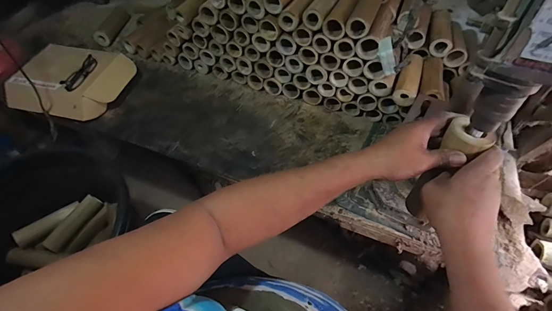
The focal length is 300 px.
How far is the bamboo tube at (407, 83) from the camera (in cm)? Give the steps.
Edge pixels: (417, 54), (400, 106)
Real size ≈ 14.0 cm
Size in pixels = √((417 - 400)² + (106 - 54)²) = 55 px
Distance = focal length · real size / size in pixels = 300 · 14.0 / 55 = 76.4 cm
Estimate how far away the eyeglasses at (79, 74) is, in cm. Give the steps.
Edge pixels: (64, 88), (95, 59)
Real size ≈ 12.5 cm
Size in pixels = √((95 - 64)² + (88 - 59)²) = 42 px
Distance = focal length · real size / size in pixels = 300 · 12.5 / 42 = 89.3 cm
